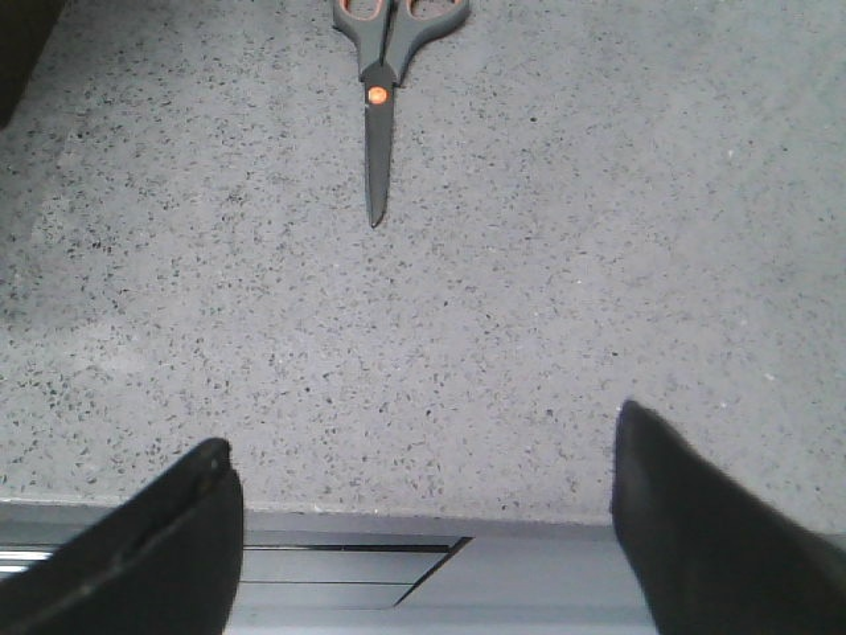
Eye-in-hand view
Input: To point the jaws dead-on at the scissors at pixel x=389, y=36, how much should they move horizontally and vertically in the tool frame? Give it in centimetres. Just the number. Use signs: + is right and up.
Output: (-2.3, 8.2)
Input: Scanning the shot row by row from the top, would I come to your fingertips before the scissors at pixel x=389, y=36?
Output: no
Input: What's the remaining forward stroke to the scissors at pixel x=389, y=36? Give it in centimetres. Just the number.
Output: 31.0
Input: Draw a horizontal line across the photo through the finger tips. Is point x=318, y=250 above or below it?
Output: above
